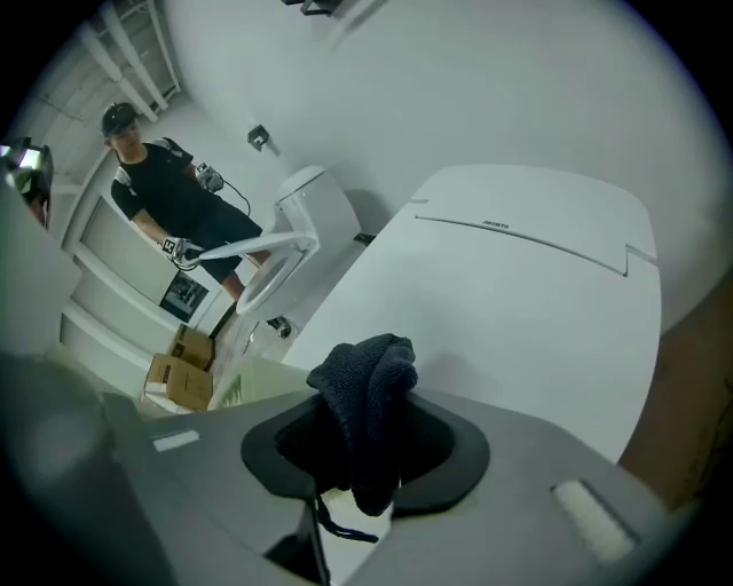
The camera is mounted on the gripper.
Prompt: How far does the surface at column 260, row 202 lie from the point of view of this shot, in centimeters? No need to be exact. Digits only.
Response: 167

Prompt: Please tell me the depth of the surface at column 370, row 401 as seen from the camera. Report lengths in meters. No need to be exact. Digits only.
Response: 0.08

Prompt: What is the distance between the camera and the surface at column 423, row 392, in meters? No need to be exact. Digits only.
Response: 0.09

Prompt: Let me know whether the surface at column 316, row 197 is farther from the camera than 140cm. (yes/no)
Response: no

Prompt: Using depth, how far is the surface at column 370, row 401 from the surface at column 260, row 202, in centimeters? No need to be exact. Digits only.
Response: 232

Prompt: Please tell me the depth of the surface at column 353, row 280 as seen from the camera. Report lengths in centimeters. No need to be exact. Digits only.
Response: 28

